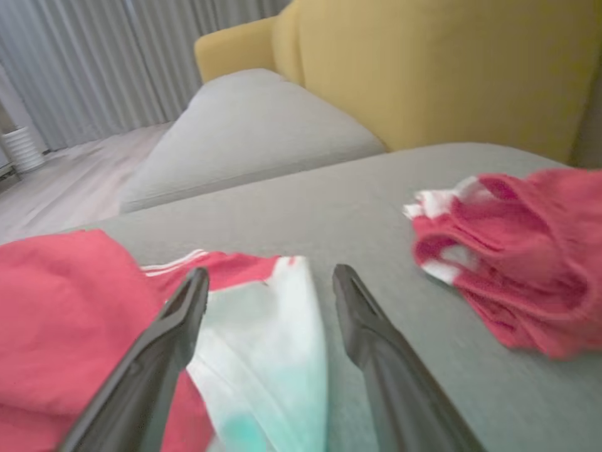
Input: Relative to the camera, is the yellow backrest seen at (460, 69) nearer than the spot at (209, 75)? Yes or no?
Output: Yes.
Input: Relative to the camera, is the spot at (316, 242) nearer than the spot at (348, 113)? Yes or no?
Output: Yes.
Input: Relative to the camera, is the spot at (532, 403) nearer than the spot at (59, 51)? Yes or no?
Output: Yes.
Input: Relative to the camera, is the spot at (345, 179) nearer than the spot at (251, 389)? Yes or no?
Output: No.
